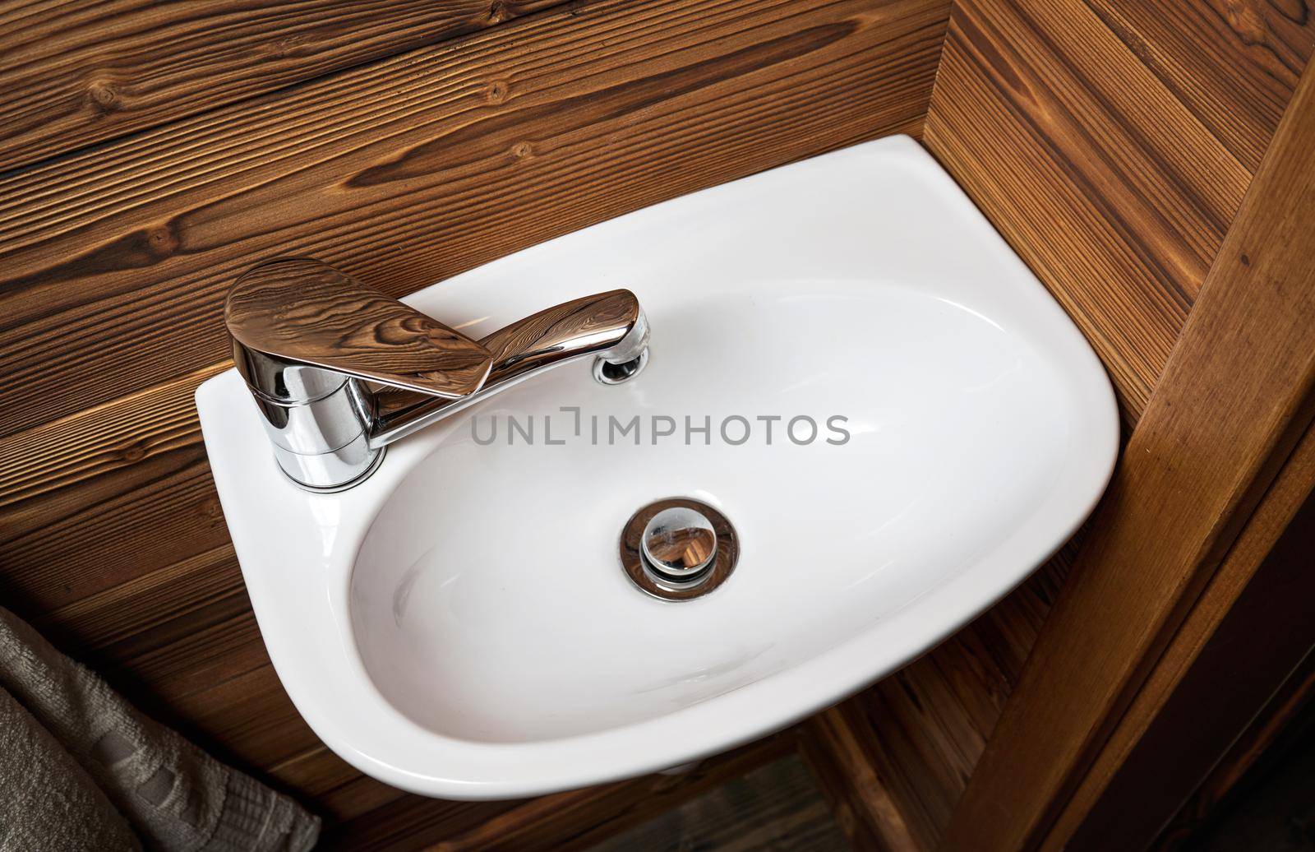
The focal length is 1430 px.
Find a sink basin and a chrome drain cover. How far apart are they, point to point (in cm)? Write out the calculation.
Sink basin: at (814, 505), depth ≈ 74.3 cm
Chrome drain cover: at (679, 548), depth ≈ 72.6 cm
Offset in the image plane ≈ 7.4 cm
Depth offset = 74.3 - 72.6 = 1.7 cm
Straight-line distance = √(offset in the image plane² + depth offset²) = √(7.4² + 1.7²) = 7.6 cm
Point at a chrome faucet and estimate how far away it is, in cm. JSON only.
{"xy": [394, 360], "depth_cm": 61.1}
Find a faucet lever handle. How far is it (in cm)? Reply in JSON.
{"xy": [345, 331], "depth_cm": 61.7}
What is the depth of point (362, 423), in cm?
66.3
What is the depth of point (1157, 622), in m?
0.721
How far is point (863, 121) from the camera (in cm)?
78.6
